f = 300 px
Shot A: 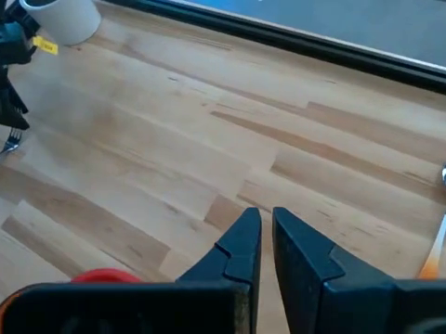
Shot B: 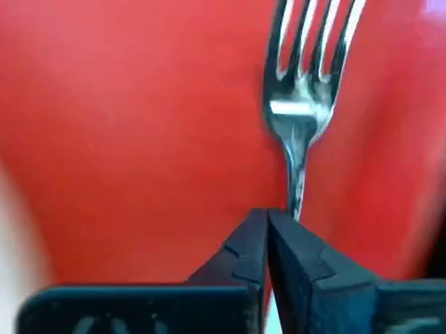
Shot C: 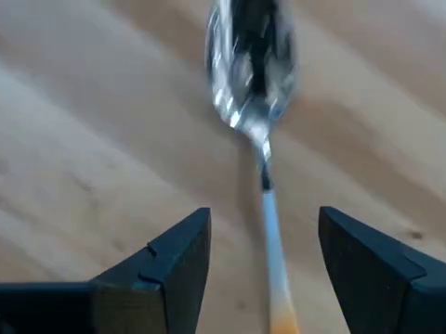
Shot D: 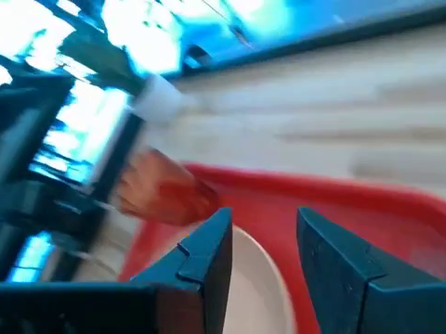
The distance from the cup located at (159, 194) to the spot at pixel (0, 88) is 24.1 centimetres.
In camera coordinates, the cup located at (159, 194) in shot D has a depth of 37.6 centimetres.
